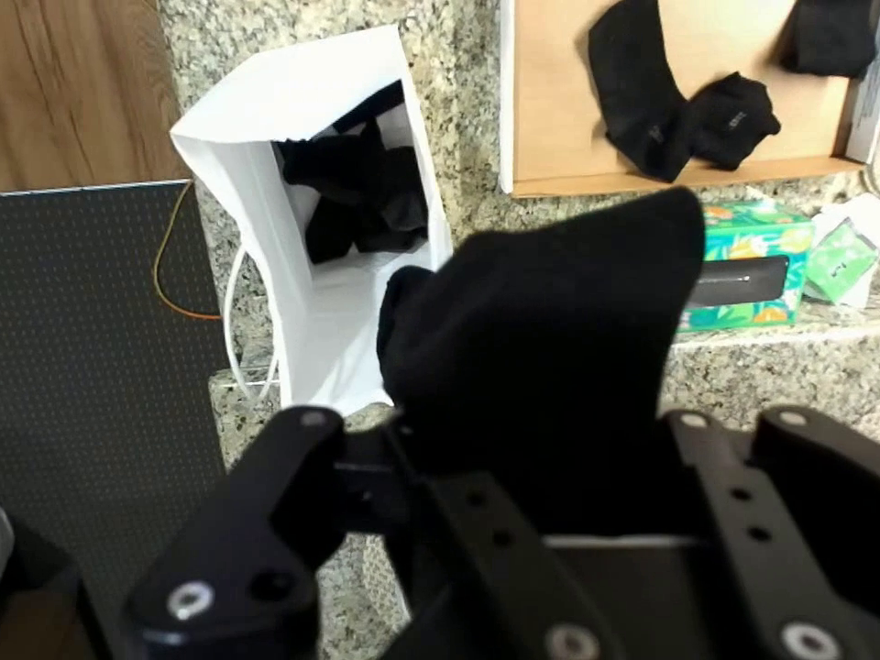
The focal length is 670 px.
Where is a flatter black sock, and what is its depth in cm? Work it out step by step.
Position in the image: (831, 49)
Opposite edges: (793, 38), (874, 38)
Span in pixels = 874 − 793 = 81 px
True span ≈ 8.2 cm
Distance = focal length × true span / span in pixels = 670 × 8.2 / 81 = 67.8 cm
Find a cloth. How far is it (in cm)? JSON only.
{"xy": [550, 303], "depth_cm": 12.0}
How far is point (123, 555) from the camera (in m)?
2.05
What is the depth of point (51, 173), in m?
1.53
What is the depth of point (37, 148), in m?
1.51
